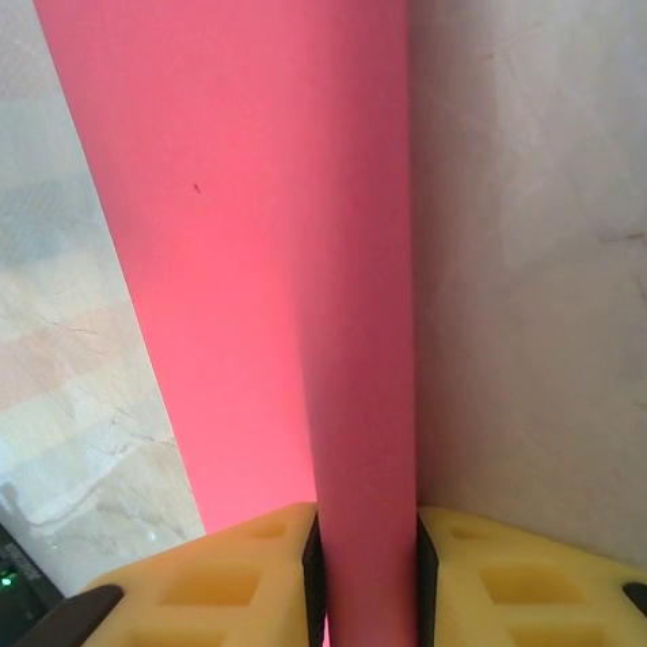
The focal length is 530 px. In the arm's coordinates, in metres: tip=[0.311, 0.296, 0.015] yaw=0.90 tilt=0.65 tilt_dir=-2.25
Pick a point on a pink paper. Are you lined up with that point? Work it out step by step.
Pink paper: at (243, 125)
Going straight down, the gripper lands at: (371, 528)
Error right in the picture ≈ -0.025 m
Error up in the picture ≈ 0.066 m
Picture right, in the arm's axes = (cos(yaw), sin(yaw)) = (cos(0.90), sin(0.90)) = (0.622, 0.783)
Picture up, in the arm's axes = (-sin(yaw), cos(yaw)) = (-0.783, 0.622)
Move = error right · picture right + error up · picture up = -0.025 · (0.622, 0.783) + 0.066 · (-0.783, 0.622) = (-0.067, 0.021) m
Goal = tip + move = (0.311, 0.296) + (-0.067, 0.021) = (0.244, 0.317) m
Length of the move = √((-0.067)² + 0.021²) = 0.070 m
Lined up (within 0.02 m)? 0.070 ≥ 0.02, so no
